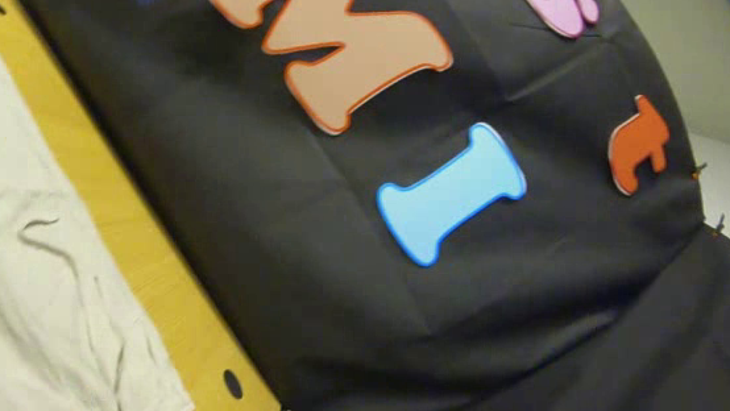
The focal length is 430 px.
<question>From where this photo was taken, how far away is point 232,182?</question>
<answer>68.5 centimetres.</answer>
<question>depth from camera for point 409,38</question>
<answer>72.4 centimetres.</answer>
<question>If I'm looking through this camera, how far away is point 81,390?</question>
<answer>23.7 centimetres.</answer>
<question>distance from camera to point 307,355?</question>
<answer>72.9 centimetres.</answer>
